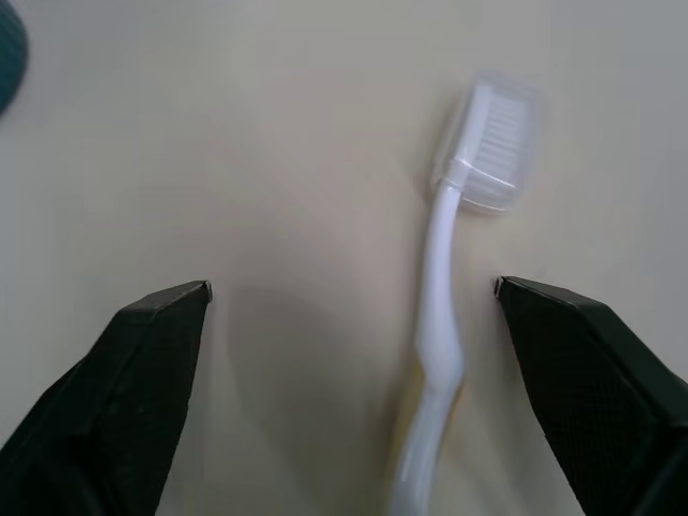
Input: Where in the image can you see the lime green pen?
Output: No lime green pen in this image
Input: Point to a cream-white toothbrush, then give the depth in millimeters.
Output: (441, 324), 93 mm
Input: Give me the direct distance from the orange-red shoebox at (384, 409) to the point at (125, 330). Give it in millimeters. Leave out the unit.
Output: Not in the image
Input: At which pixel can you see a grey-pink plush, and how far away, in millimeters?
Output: No grey-pink plush visible
